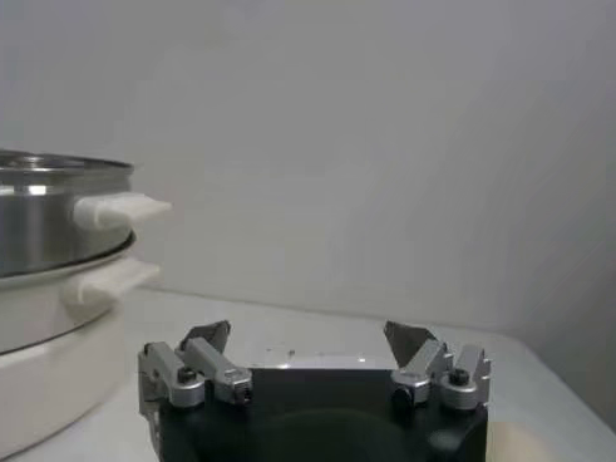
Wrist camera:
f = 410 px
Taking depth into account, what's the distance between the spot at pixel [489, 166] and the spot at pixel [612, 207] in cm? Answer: 16.8 cm or so.
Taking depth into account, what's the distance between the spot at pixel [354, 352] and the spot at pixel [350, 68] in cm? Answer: 39.8 cm or so.
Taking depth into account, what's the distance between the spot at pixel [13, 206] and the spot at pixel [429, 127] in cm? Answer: 50.1 cm or so.
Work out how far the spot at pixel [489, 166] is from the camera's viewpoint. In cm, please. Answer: Looks like 57.7 cm.
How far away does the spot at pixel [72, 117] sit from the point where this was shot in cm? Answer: I'd say 65.2 cm.
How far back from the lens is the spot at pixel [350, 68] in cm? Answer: Approximately 58.3 cm.
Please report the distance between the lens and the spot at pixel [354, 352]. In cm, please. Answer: Roughly 57.6 cm.
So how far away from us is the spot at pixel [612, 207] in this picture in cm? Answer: I'd estimate 56.5 cm.
